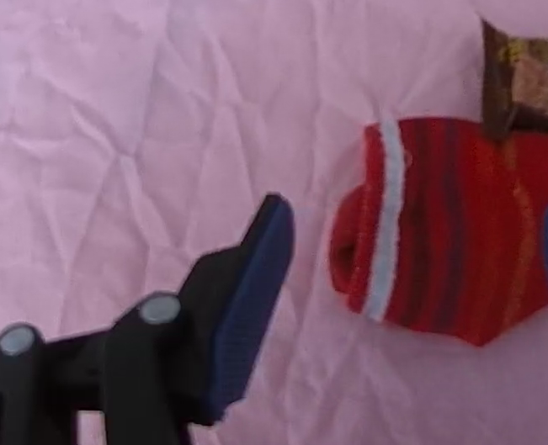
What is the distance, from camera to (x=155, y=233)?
6.88 inches

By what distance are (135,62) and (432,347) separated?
147 millimetres

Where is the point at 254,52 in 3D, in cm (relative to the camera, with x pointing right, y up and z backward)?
(-0.8, 6.2, -18.7)

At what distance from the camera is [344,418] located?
0.15m

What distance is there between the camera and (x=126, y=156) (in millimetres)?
182

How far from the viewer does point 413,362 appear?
6.12 inches

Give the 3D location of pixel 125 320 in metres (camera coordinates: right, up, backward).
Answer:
(-0.026, -0.017, -0.086)

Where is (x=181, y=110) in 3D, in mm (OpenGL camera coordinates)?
(-34, 39, -184)

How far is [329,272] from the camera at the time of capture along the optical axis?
16.6cm

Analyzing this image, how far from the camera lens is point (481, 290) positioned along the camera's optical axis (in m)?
0.14

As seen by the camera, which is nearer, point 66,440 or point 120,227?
point 66,440

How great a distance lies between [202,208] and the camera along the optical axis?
175mm

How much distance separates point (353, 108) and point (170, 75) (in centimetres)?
7.0

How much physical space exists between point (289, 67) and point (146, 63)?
5.7 cm

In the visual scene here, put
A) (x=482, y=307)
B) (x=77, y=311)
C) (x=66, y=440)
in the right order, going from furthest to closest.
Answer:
(x=77, y=311)
(x=482, y=307)
(x=66, y=440)

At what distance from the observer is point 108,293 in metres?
0.17

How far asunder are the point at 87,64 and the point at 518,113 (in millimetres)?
164

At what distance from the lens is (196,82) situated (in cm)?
18.6

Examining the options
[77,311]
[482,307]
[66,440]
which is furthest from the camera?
[77,311]

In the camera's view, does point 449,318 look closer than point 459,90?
Yes

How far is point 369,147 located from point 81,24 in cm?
13.2

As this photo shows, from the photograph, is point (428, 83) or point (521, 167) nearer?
point (521, 167)

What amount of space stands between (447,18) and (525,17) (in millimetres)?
34
